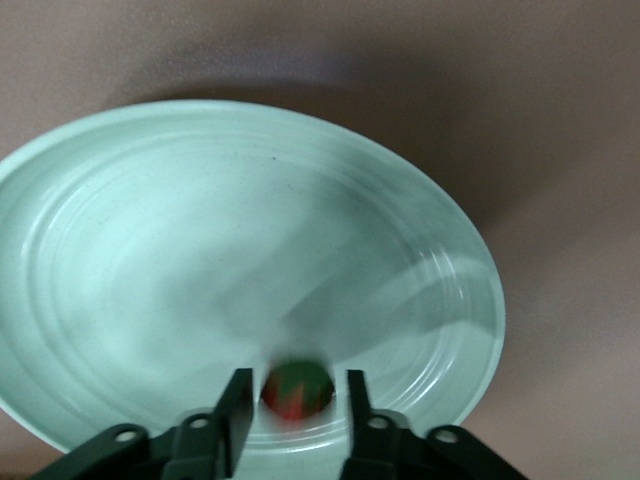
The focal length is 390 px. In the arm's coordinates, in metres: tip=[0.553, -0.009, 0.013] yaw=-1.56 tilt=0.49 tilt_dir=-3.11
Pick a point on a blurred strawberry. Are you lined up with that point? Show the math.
Blurred strawberry: pixel (297, 388)
Where the gripper would land: (298, 390)
Gap right in the picture ≈ 0.000 m
Gap up in the picture ≈ 0.015 m
Picture right, in the arm's axes = (cos(yaw), sin(yaw)) = (cos(-1.56), sin(-1.56)) = (0.011, -1.000)
Picture up, in the arm's axes = (-sin(yaw), cos(yaw)) = (1.000, 0.011)
Move = gap right × picture right + gap up × picture up = 0.000 × (0.011, -1.000) + 0.015 × (1.000, 0.011) = (0.015, 0.000) m
New position = tip + move = (0.553, -0.009) + (0.015, 0.000) = (0.568, -0.009) m
Length of the move = √(0.015² + 0.000²) = 0.015 m
Lined up (within 0.02 m)? 0.015 < 0.02, so yes
